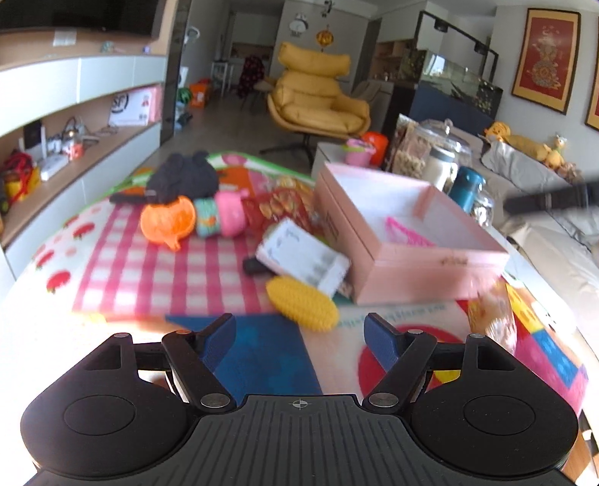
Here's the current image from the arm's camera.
- Point to a pink toy.
- [229, 215]
- Tell me how far it is between the spot at [456, 51] and the spot at [241, 142].
- Looks like 292cm.
- Find an open pink box and give the pixel.
- [408, 260]
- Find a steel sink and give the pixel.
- I don't see any steel sink in this image.
- hey which is further back, the spot at [225, 38] or the white card pack
- The spot at [225, 38], I'd say.
